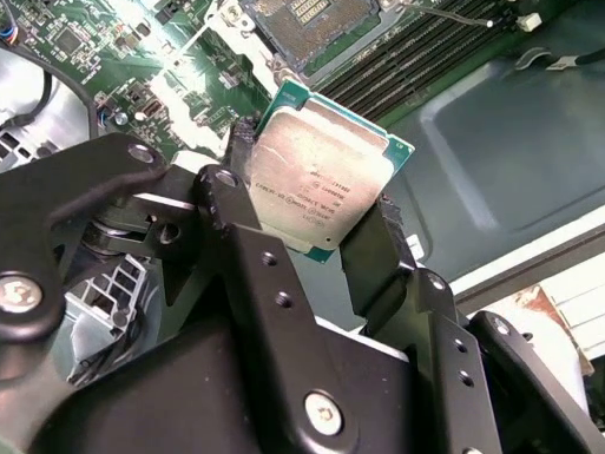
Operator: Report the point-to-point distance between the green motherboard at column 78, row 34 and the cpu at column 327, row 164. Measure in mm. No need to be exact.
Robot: 199
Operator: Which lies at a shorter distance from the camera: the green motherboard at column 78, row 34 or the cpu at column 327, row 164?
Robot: cpu
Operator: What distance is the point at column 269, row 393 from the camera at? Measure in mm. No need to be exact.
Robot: 67
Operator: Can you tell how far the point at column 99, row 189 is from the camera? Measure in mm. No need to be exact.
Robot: 90
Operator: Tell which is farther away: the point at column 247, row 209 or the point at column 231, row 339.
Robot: point at column 247, row 209
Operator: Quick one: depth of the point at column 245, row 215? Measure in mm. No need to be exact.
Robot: 106
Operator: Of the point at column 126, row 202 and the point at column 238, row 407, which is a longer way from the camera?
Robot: point at column 126, row 202
